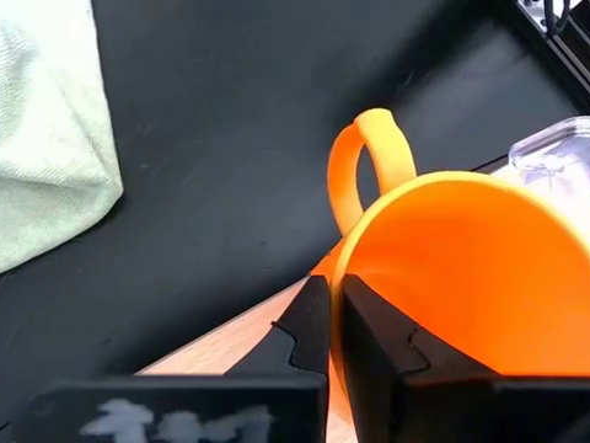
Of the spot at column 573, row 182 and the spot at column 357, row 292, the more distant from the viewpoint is the spot at column 573, row 182.
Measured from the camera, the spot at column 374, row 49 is 0.406 m away.
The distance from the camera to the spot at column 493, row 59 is 0.450 m.
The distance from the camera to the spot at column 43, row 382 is 0.274 m.
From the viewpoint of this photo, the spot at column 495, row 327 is 0.146 m away.
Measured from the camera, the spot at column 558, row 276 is 0.129 m away.
